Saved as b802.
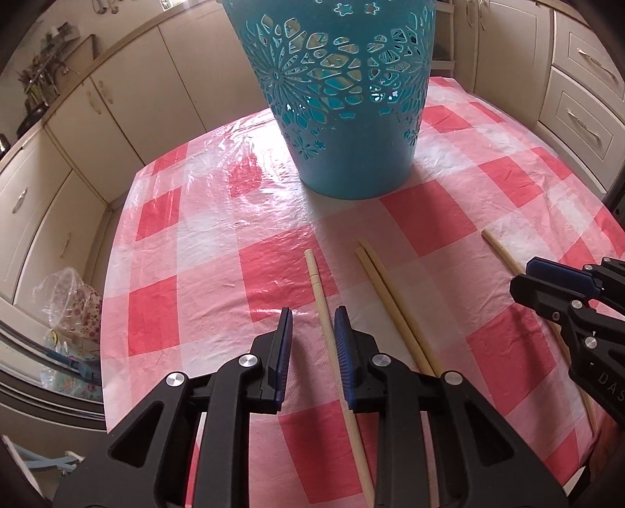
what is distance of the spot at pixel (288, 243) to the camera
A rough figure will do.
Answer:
6 in
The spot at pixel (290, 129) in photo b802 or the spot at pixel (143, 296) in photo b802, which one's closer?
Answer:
the spot at pixel (290, 129) in photo b802
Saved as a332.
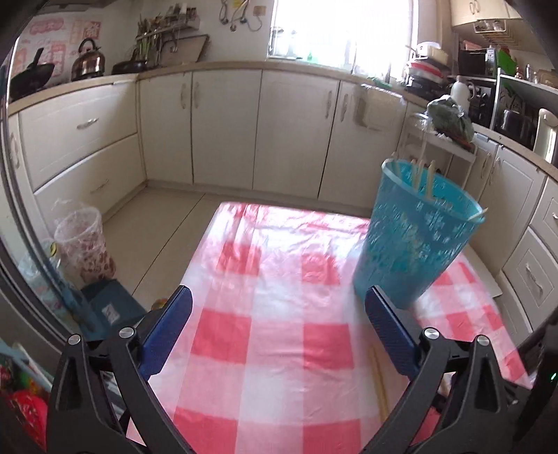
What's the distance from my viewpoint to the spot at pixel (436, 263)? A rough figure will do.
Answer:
6 in
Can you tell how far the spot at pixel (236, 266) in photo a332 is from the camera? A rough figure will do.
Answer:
11 in
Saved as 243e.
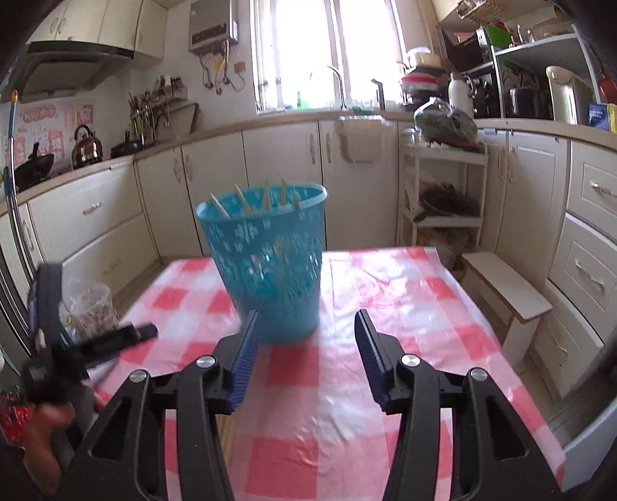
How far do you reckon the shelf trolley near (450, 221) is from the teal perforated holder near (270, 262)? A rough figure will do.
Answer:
35 in
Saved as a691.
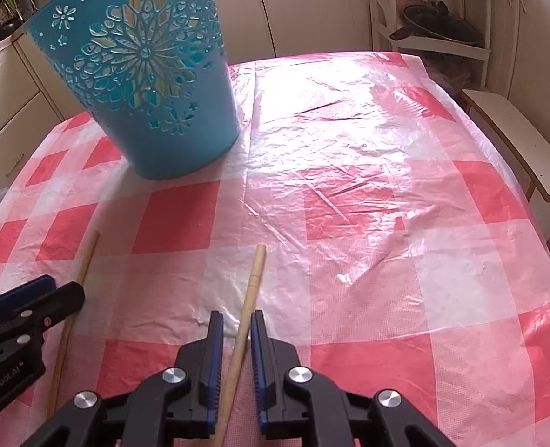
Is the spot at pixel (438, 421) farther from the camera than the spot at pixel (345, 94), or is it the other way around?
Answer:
the spot at pixel (345, 94)
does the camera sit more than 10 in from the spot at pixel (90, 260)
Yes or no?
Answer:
no
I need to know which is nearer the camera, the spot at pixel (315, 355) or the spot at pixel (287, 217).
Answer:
the spot at pixel (315, 355)
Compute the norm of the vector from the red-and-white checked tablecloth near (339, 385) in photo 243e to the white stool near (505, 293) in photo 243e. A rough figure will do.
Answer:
24 in
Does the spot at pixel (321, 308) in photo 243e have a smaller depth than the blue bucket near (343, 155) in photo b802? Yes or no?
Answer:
no
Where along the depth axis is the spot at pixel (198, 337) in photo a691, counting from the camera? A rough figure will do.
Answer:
5 in
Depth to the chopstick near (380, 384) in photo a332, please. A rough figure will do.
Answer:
6 in
